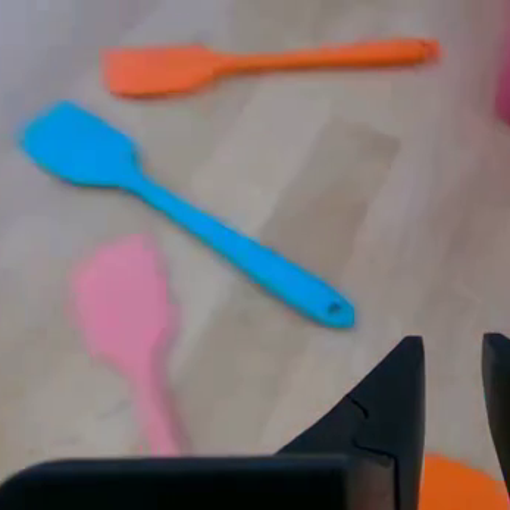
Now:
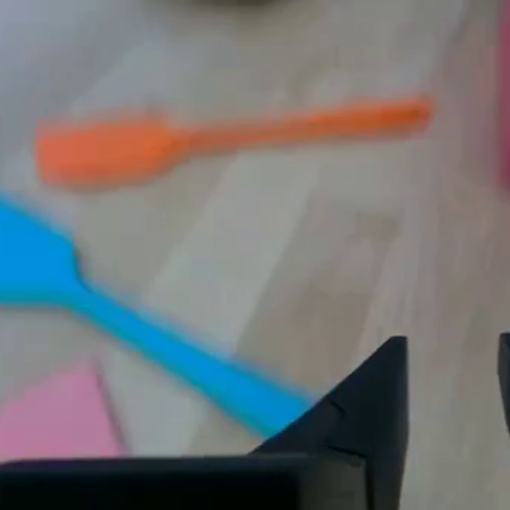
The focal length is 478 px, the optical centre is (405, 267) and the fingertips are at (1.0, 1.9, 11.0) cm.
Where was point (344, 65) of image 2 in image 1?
[363, 7]
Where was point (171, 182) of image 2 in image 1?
[211, 101]
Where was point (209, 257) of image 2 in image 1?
[240, 163]
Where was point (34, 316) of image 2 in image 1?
[103, 197]
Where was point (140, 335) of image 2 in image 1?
[185, 216]
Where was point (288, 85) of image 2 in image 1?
[312, 23]
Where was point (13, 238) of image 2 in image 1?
[87, 137]
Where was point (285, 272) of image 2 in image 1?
[302, 180]
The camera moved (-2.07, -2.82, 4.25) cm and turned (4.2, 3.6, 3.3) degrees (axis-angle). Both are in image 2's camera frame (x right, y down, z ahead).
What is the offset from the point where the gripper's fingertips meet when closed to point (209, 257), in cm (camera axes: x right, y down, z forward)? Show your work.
Match in image 1: (240, 163)
Lens distortion: small
Corrected for the turn = (240, 163) rotated by (-4.2, -3.6, -3.3) degrees = (203, 208)
Disparity in y = 208 - 257 = -49 px
Pixels from centre = 208 - 267 = -59 px
Depth = (focal length · move down - pixels from centre · move ahead) / disparity = (478 · (-2.82) - (-59) · 4.25) / (-49) = (-1347.96 - (-250.75)) / (-49) = -1097.21 / (-49) = 22.4 cm
Right of the camera = (x - centre x) · depth / focal length = (209 - 405) · 22.4 / 478 = -9.2 cm
Down from the camera = (y - centre y) · depth / focal length = (257 - 267) · 22.4 / 478 = -0.5 cm
Offset = (right, down, depth) - fingertips = (-9.2, -0.5, 22.4) - (1.0, 1.9, 11.0) = (-10.2, -2.4, 11.4) cm
If I closed now, would that point be between the fingertips? no
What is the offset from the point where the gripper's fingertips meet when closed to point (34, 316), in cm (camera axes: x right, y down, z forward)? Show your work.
Match in image 1: (103, 197)
Lens distortion: small
Corrected for the turn = (103, 197) rotated by (-4.2, -3.6, -3.3) degrees = (59, 249)
Disparity in y = 249 - 316 = -67 px
Pixels from centre = 249 - 267 = -18 px
Depth = (focal length · move down - pixels from centre · move ahead) / disparity = (478 · (-2.82) - (-18) · 4.25) / (-67) = (-1347.96 - (-76.5)) / (-67) = -1271.46 / (-67) = 19.0 cm
Right of the camera ≈ -15.0 cm
Down from the camera ≈ 2.0 cm
Offset = (right, down, depth) - fingertips = (-15.0, 2.0, 19.0) - (1.0, 1.9, 11.0) = (-16.0, 0.1, 8.0) cm
If I closed now, would that point be between the fingertips? no
